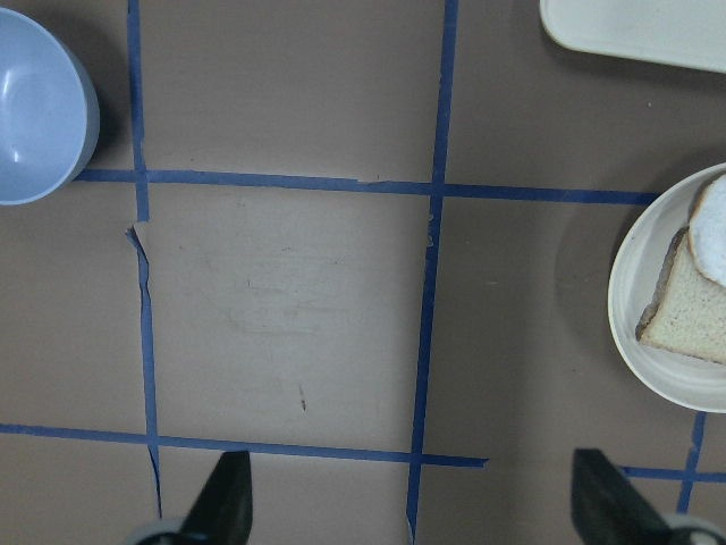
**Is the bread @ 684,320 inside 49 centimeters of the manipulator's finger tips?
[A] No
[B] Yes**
B

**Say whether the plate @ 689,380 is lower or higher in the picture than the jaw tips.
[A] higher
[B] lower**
A

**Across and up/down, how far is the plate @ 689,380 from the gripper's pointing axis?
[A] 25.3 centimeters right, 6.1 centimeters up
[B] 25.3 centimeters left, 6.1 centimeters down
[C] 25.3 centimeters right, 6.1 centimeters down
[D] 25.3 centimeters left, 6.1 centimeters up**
C

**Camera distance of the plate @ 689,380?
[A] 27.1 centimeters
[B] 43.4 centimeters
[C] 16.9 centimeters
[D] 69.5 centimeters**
B

